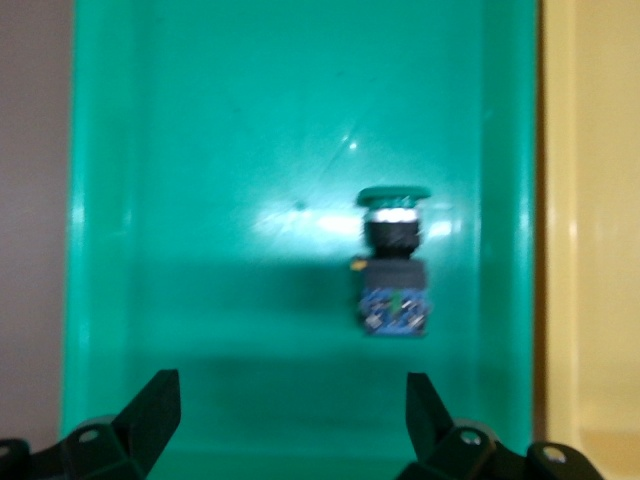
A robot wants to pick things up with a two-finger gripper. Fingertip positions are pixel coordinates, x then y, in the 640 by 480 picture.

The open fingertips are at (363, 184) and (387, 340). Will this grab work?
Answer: Yes

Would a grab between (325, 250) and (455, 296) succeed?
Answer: Yes

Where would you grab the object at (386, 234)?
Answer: [[335, 261], [437, 257]]

